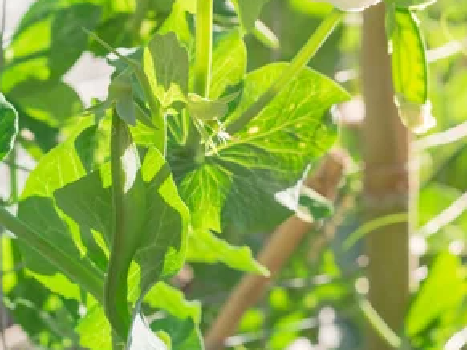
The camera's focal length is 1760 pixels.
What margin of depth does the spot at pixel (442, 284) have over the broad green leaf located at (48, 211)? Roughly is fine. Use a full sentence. Along the viewing axis, the spot at pixel (442, 284) lies beyond the broad green leaf located at (48, 211) by 366 millimeters.
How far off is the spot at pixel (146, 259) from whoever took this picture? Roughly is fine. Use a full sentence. The distance from the camera to the spot at pixel (146, 259) is 681 millimeters.
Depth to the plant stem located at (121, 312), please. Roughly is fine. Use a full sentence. The scene depth at the plant stem located at (121, 312) is 691 millimeters.
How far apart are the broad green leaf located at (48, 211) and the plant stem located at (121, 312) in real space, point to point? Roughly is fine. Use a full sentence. The distance of the broad green leaf located at (48, 211) from the plant stem located at (121, 312) is about 69 millimeters.
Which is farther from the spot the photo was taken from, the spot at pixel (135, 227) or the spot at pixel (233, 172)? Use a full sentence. Between the spot at pixel (233, 172) and the spot at pixel (135, 227), the one that lies farther from the camera is the spot at pixel (233, 172).
